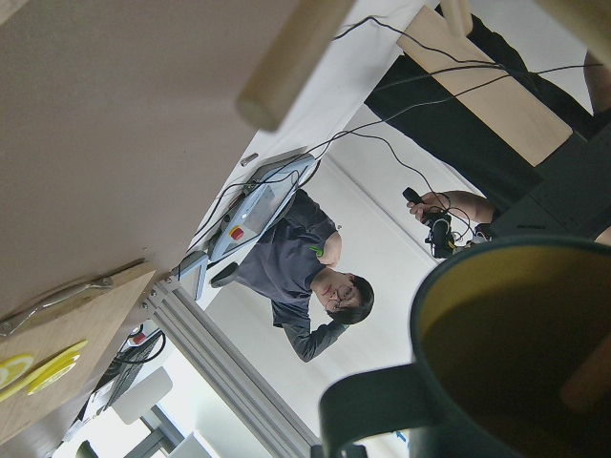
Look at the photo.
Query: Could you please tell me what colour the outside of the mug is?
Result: The outside of the mug is dark green.
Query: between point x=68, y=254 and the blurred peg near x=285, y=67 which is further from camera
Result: point x=68, y=254
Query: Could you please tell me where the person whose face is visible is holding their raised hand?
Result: Their raised hand is up by their head.
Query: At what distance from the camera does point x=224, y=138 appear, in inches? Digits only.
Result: 17.4
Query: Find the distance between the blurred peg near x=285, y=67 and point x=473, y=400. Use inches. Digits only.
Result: 6.4
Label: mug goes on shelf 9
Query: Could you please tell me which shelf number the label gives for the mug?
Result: The label says the mug goes on shelf 9.
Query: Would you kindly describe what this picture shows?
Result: It is a tilted view of a workspace with a large mug close to the camera, rounded wooden pegs, loose black cables, a board with yellow items, and a person in a dark top in the background.
